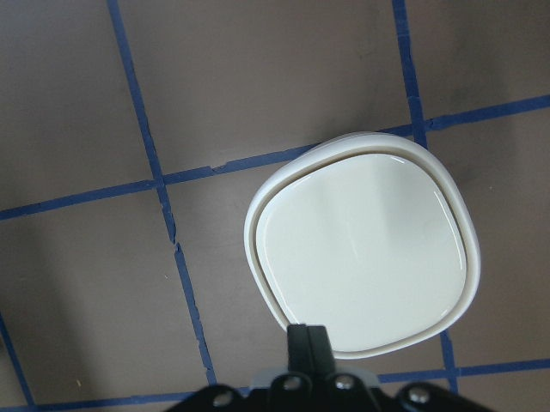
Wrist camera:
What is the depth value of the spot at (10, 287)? 44.1 centimeters.
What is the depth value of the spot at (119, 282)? 41.9 centimeters.
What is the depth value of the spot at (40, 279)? 43.3 centimeters.
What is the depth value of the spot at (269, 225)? 23.3 centimeters.
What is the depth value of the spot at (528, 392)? 37.9 centimeters.
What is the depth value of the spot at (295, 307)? 24.5 centimeters.
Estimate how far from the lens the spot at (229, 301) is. 40.5 centimeters.
